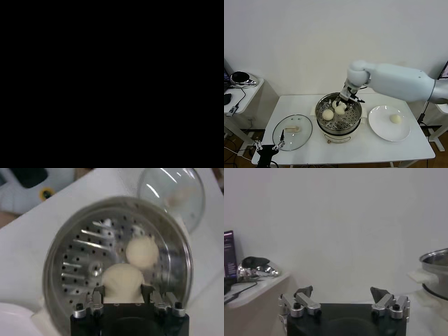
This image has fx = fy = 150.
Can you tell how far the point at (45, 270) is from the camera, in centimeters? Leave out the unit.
24.1

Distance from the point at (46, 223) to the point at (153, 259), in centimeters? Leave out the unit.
31.7

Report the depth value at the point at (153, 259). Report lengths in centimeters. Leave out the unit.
34.7

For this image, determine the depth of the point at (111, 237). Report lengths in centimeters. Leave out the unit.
33.8

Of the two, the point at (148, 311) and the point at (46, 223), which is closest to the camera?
point at (148, 311)

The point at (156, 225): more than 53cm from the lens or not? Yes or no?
No

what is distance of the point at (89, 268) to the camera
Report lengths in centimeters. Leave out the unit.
32.7

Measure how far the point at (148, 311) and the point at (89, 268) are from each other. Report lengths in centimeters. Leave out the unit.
19.7

